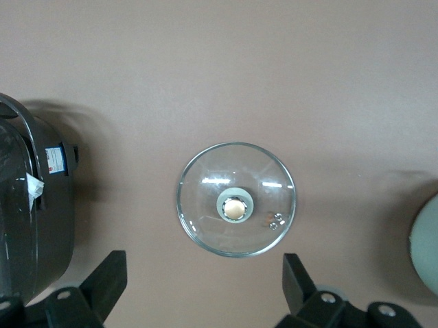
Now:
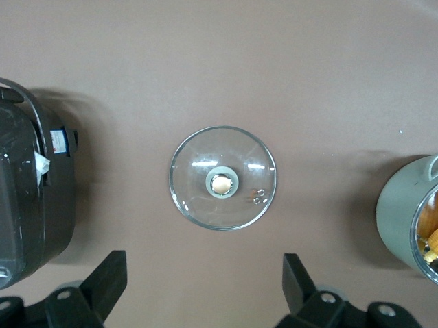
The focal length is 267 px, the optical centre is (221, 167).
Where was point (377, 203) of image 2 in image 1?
[411, 231]
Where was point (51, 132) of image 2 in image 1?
[47, 150]
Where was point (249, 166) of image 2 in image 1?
[265, 184]
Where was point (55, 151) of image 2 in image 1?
[51, 171]
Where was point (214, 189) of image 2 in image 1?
[226, 214]
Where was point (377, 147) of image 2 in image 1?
[411, 167]
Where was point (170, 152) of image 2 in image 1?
[178, 170]
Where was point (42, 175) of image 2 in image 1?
[34, 199]
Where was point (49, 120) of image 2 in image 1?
[44, 137]
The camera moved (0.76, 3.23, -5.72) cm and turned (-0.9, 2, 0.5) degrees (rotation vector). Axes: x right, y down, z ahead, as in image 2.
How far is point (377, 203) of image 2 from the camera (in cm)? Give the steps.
In image 1: (411, 231)
Lens distortion: small
With the camera's turn undone = (411, 231) rotated by (0.9, -2, -0.5) degrees = (397, 224)
Disparity in y = 224 − 203 = 21 px
Pixels from centre = 224 − 167 = 57 px
Depth = (focal length × move down − pixels from centre × move ahead) ÷ disparity = (267 × 3.23 − 57 × (-5.72)) ÷ 21 = (862.41 − (-326.04)) ÷ 21 = 1188.45 ÷ 21 = 56.6 cm
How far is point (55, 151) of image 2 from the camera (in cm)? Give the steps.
In image 1: (51, 171)
Lens distortion: small
With the camera's turn undone = (51, 171) rotated by (0.9, -2, -0.5) degrees = (38, 168)
Disparity in x = 38 − 55 = -17 px
Pixels from centre = 38 − 221 = -183 px
Depth = (focal length × move right − pixels from centre × move ahead) ÷ disparity = (267 × 0.76 − (-183) × (-5.72)) ÷ (-17) = (202.92 − 1046.76) ÷ (-17) = -843.84 ÷ (-17) = 49.6 cm
